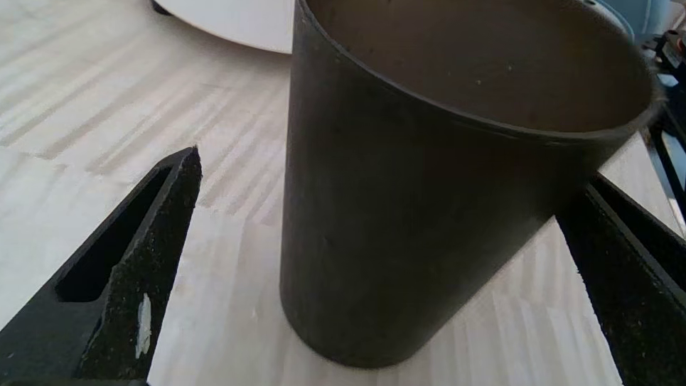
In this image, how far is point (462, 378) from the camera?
0.578ft

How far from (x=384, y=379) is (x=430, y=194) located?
0.107m

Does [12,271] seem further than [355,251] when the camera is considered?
Yes

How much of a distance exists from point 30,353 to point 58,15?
0.315 m

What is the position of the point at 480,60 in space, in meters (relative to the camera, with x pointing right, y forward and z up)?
(0.039, 0.130, 0.038)

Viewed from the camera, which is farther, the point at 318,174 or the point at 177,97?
the point at 177,97

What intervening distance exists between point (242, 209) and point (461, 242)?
136 millimetres

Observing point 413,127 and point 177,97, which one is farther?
point 177,97

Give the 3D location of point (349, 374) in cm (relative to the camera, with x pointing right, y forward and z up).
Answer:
(0.2, 17.0, -6.6)

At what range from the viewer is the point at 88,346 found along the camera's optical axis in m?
0.068

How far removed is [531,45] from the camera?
0.121m

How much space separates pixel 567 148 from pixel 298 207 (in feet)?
0.219

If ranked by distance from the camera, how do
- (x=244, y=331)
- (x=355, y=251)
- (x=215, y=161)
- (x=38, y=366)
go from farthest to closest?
(x=215, y=161) → (x=244, y=331) → (x=355, y=251) → (x=38, y=366)

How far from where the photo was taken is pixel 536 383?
18.0 centimetres

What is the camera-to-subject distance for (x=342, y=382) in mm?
168

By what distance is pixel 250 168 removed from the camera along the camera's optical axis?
23.4cm

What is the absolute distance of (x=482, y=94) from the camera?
13.2cm

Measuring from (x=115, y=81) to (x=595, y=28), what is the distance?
249mm

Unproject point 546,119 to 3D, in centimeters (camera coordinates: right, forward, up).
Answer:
(5.3, 12.0, 1.9)

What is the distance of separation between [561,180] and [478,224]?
0.70 inches

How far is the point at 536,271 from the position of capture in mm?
218

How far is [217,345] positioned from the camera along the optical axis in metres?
0.169

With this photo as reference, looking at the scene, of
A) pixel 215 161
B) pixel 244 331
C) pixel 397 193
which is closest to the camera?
pixel 397 193
